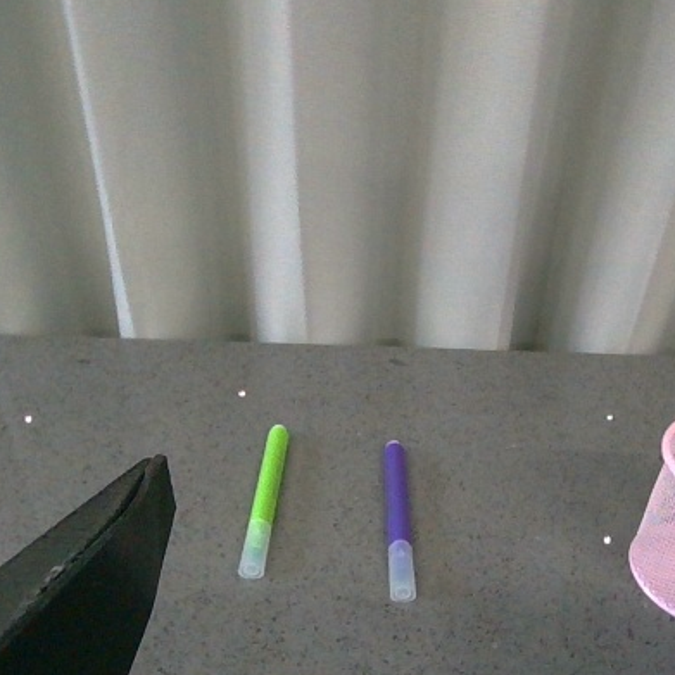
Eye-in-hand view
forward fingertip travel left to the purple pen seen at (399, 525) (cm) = 25.3
